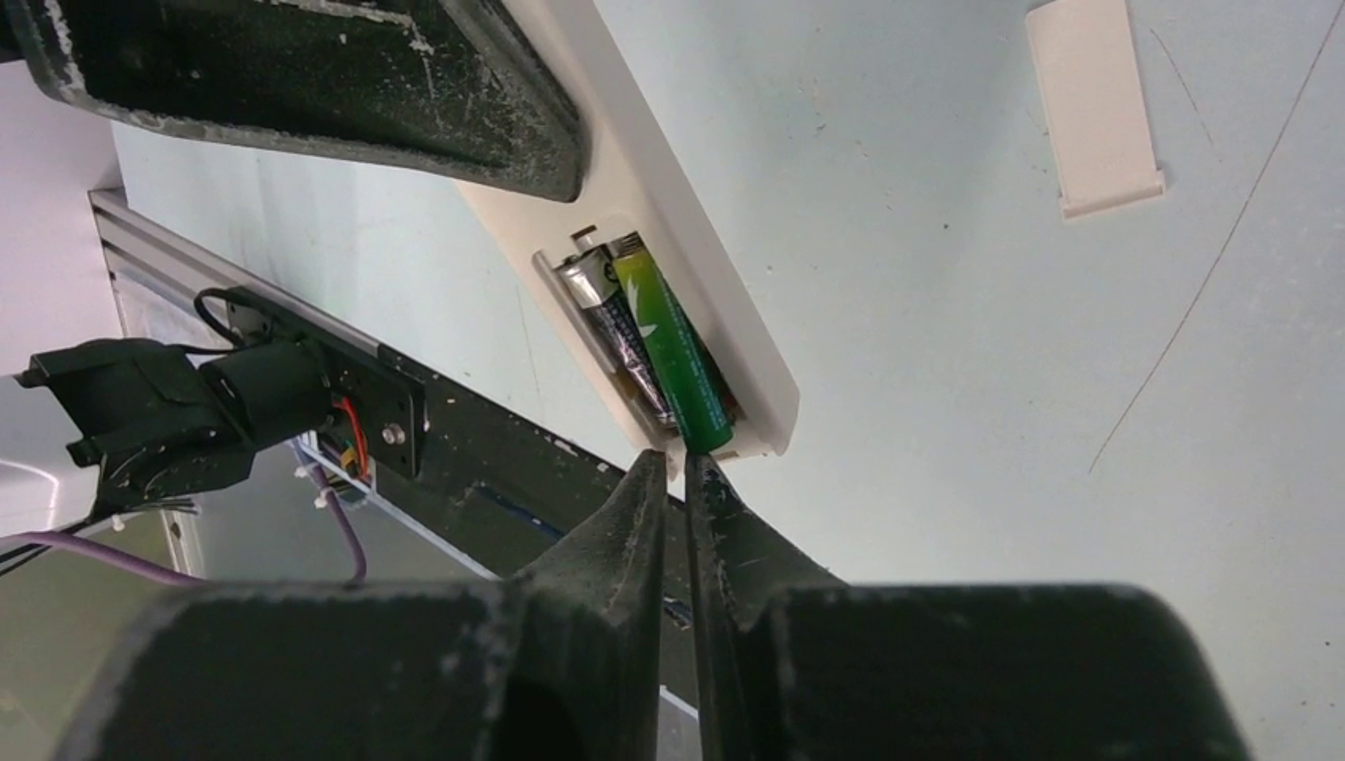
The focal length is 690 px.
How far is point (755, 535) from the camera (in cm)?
9.5
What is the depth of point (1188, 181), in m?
0.190
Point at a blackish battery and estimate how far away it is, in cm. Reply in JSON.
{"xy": [586, 270], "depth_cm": 13.3}
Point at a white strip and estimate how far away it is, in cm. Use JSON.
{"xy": [1080, 40], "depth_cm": 19.2}
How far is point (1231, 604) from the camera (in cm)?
21.9
